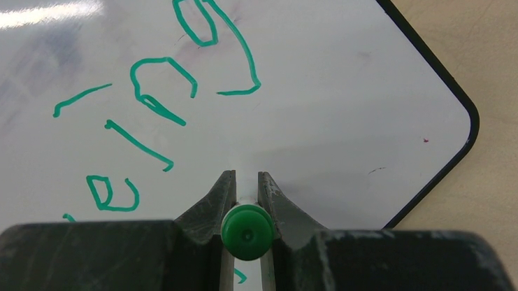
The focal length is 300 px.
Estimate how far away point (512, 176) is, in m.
0.196
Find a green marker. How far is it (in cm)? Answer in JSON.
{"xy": [247, 222], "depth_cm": 7.9}
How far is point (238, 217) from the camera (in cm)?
7.9
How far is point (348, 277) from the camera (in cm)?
3.5
